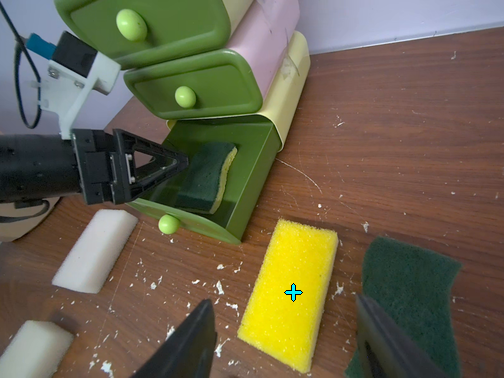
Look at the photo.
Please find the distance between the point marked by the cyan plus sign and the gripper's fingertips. 12.2 cm
